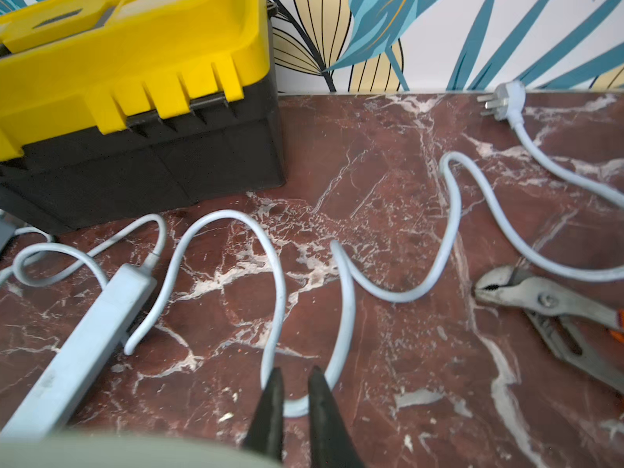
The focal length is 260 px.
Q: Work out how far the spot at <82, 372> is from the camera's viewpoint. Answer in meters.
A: Approximately 0.195 m
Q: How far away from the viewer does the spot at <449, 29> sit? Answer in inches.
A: Approximately 13.3 in
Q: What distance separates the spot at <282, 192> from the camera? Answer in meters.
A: Approximately 0.314 m
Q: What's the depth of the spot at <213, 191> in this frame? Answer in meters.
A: Approximately 0.305 m
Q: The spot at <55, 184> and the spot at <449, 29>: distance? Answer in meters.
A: Approximately 0.487 m
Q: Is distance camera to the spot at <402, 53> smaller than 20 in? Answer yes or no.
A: Yes
